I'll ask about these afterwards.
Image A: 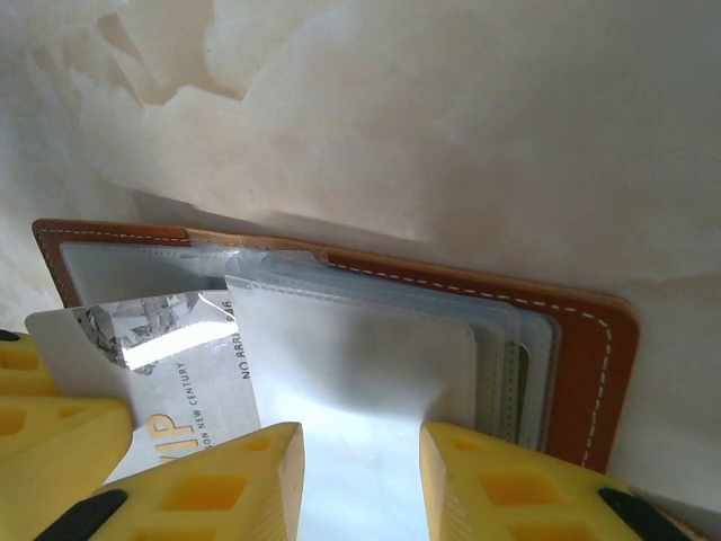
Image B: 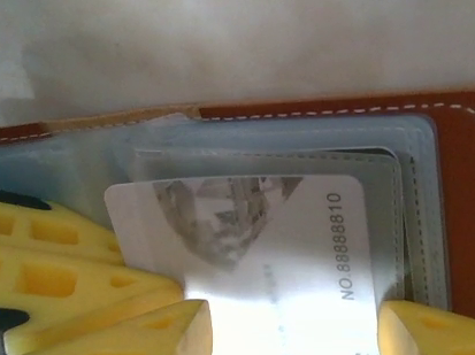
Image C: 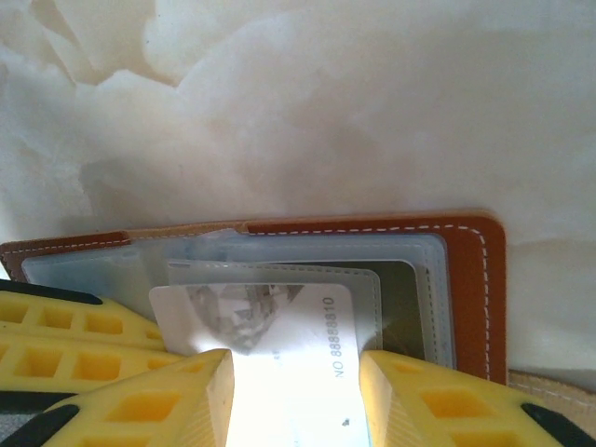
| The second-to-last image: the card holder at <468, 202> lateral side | right |
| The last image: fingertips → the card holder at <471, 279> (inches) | 2 |
